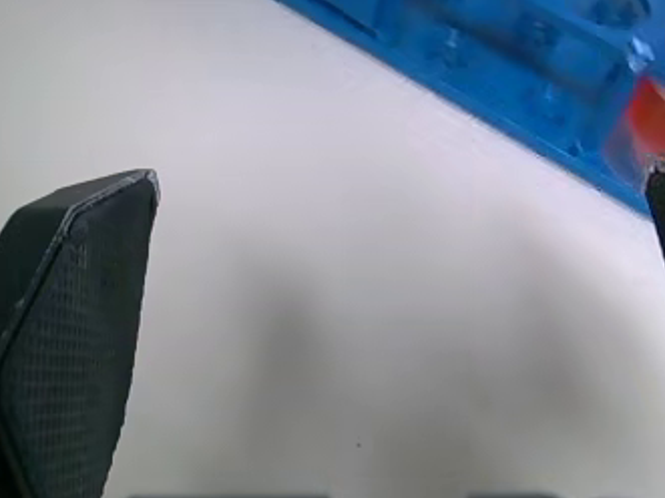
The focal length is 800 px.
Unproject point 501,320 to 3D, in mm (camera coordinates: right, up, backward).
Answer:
(40, -17, -192)

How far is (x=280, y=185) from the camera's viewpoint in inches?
8.05

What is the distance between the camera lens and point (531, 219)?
21.6 cm

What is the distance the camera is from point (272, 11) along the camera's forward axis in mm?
248

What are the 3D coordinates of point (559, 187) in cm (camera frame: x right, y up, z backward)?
(6.4, 1.8, -22.5)

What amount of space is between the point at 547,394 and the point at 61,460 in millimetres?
132

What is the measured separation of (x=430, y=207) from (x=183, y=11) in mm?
99

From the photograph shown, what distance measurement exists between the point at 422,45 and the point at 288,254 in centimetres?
8.6

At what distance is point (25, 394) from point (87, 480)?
1.6 centimetres

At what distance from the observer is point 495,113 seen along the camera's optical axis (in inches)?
9.07

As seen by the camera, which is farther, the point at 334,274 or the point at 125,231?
the point at 334,274

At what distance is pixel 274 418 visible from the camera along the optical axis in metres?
0.17

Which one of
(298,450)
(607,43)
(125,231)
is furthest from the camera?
(607,43)

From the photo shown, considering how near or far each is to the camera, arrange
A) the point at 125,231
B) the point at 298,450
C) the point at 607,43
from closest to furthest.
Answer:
the point at 125,231 < the point at 298,450 < the point at 607,43

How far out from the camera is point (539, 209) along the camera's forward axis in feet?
0.72

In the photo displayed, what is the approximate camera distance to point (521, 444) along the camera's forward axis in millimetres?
173

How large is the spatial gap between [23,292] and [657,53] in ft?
0.60

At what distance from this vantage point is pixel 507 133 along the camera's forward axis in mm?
234

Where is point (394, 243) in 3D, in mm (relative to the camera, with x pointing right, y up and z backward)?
(16, 2, -201)

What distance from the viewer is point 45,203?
0.08 meters

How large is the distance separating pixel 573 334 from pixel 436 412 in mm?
44

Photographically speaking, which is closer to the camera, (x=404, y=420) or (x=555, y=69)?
(x=404, y=420)

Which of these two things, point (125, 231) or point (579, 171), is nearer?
point (125, 231)
